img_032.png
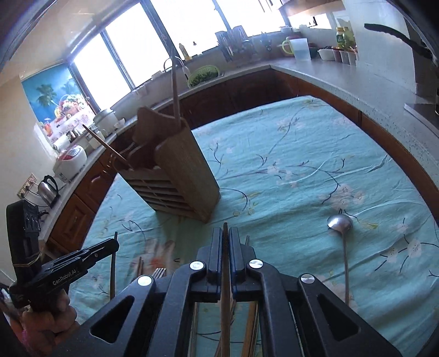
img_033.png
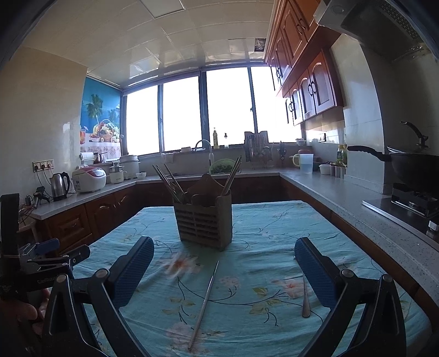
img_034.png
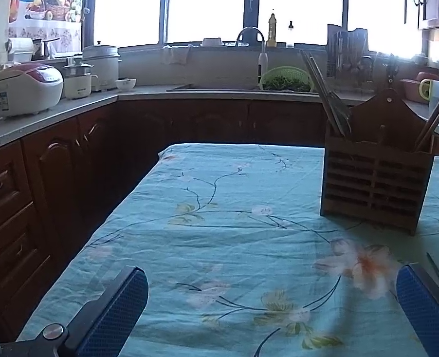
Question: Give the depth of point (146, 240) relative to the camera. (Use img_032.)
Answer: Approximately 28.3 centimeters

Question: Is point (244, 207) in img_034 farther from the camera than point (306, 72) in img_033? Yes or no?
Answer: No

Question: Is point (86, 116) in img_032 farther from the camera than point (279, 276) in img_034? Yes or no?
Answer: Yes

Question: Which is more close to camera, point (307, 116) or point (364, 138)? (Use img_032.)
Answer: Point (364, 138)

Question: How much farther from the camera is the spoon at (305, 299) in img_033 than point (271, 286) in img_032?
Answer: 15.1 centimeters

